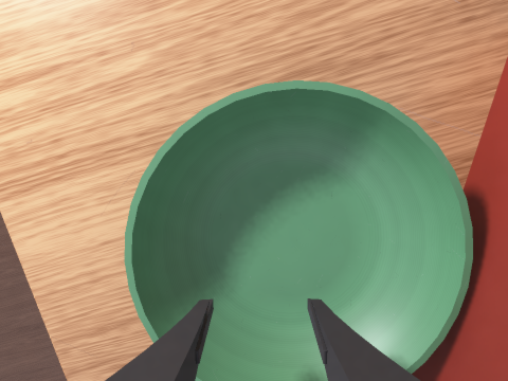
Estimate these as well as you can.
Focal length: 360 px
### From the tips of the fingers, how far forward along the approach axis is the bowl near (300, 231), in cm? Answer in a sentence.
Only counting the approach direction, the bowl near (300, 231) is forward of the fingertip plane by 5 cm.

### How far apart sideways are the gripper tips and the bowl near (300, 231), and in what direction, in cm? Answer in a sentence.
Taken left-right from the claw, the bowl near (300, 231) is located 2 cm to the right.

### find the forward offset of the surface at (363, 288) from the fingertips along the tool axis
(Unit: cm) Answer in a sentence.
Counting only the direction the gripper points, the surface at (363, 288) is ahead of the jaw tips by 5 cm.

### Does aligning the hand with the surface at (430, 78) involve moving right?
Yes.

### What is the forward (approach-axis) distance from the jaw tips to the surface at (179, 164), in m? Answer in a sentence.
Counting only the direction the gripper points, the surface at (179, 164) is ahead of the jaw tips by 0.03 m.

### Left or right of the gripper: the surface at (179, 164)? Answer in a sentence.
With respect to the fingers, the surface at (179, 164) is located on the left.

